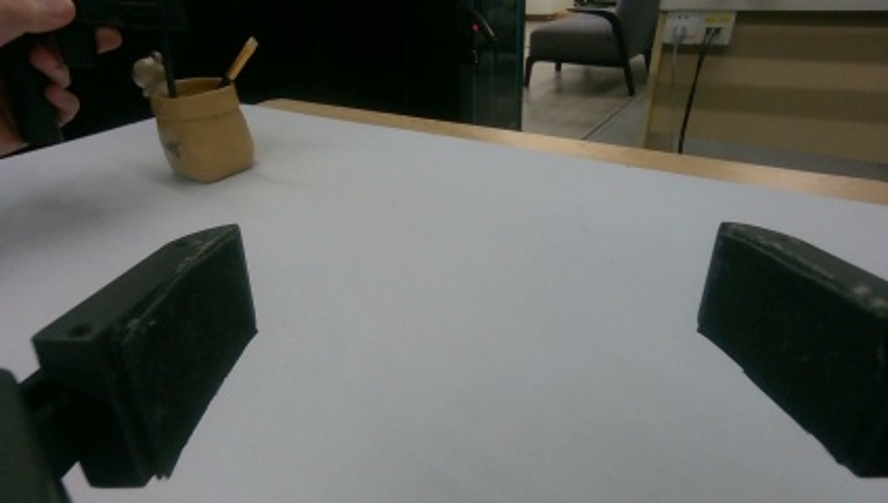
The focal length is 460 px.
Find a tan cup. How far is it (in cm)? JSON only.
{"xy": [202, 122], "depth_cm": 38.5}
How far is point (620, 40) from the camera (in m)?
3.005
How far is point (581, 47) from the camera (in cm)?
311.2
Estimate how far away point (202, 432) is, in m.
0.188
